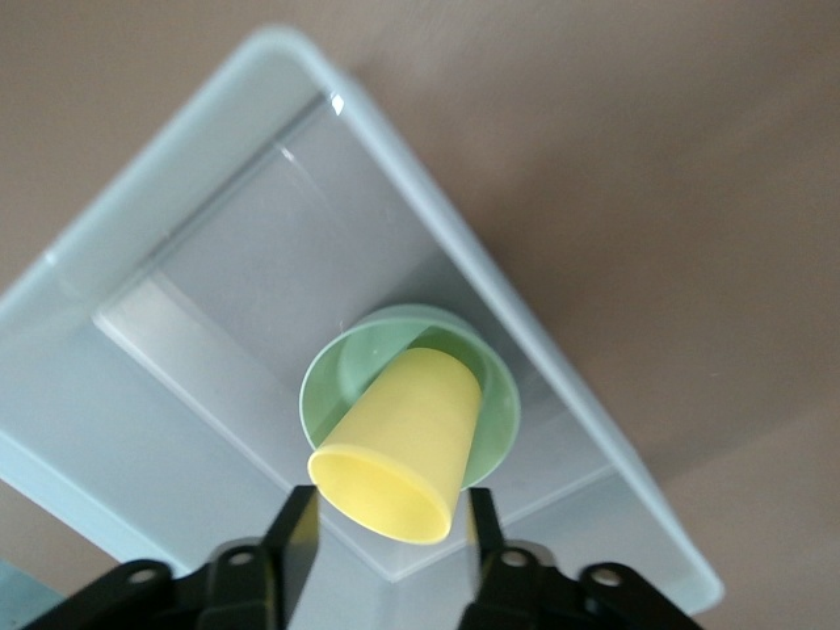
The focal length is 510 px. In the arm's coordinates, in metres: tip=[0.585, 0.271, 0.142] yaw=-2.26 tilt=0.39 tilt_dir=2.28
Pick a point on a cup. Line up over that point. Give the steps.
Cup: pixel (400, 440)
Spot straight below the gripper: (422, 319)
Gap right in the image ≈ -0.003 m
Gap up in the image ≈ -0.013 m
Image right, in the arm's axes = (cos(yaw), sin(yaw)) = (cos(-2.26), sin(-2.26)) = (-0.636, -0.772)
Image up, in the arm's axes = (-sin(yaw), cos(yaw)) = (0.772, -0.636)
Move = gap right × image right + gap up × image up = -0.003 × (-0.636, -0.772) + (-0.013) × (0.772, -0.636) = (-0.008, 0.011) m
New position = tip + move = (0.585, 0.271) + (-0.008, 0.011) = (0.577, 0.282) m
Distance to move = √((-0.008)² + 0.011²) = 0.014 m
Lined up to begin with (within 0.02 m)? 0.014 < 0.02, so yes
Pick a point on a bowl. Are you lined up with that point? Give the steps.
Bowl: pixel (340, 374)
Spot straight below the gripper: (422, 319)
Gap right in the image ≈ -0.052 m
Gap up in the image ≈ -0.041 m
Image right, in the arm's axes = (cos(yaw), sin(yaw)) = (cos(-2.26), sin(-2.26)) = (-0.636, -0.772)
Image up, in the arm's axes = (-sin(yaw), cos(yaw)) = (0.772, -0.636)
Move = gap right × image right + gap up × image up = -0.052 × (-0.636, -0.772) + (-0.041) × (0.772, -0.636) = (0.001, 0.066) m
New position = tip + move = (0.585, 0.271) + (0.001, 0.066) = (0.586, 0.337) m
Distance to move = √(0.001² + 0.066²) = 0.066 m
Lined up (within 0.02 m)? 0.066 ≥ 0.02, so no
